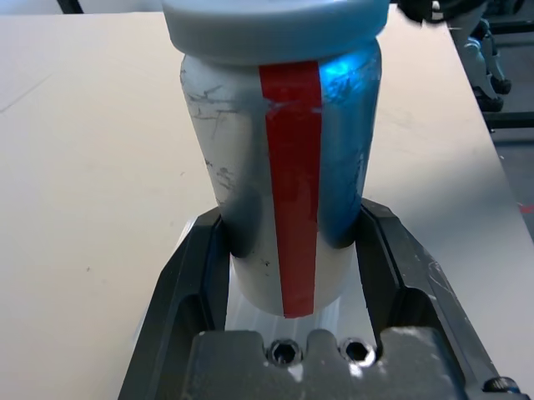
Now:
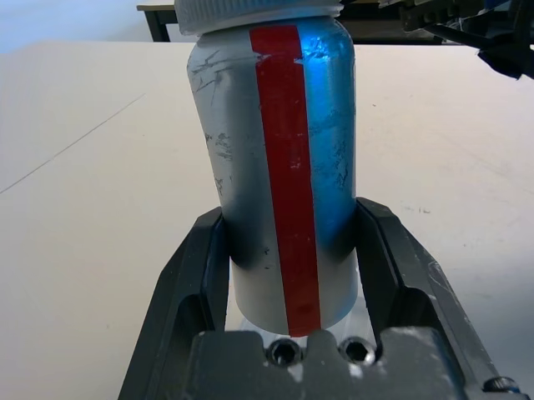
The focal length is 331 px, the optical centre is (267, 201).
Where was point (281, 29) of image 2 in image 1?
moved
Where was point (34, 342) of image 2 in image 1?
out of view
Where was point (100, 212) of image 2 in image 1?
[18, 202]
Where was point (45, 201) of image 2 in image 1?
out of view
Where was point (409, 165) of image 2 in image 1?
hidden
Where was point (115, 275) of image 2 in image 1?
[41, 267]
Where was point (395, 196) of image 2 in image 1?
hidden
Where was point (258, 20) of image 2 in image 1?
moved
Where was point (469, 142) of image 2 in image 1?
[396, 99]
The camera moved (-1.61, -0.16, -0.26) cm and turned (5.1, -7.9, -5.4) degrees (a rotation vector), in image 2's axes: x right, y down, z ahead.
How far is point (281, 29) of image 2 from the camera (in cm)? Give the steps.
Match in image 1: it moved, so can't triangulate
Depth ≈ 7.7 cm
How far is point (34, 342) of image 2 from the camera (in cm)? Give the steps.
Match in image 1: out of view, so can't triangulate
Depth ≈ 20.9 cm
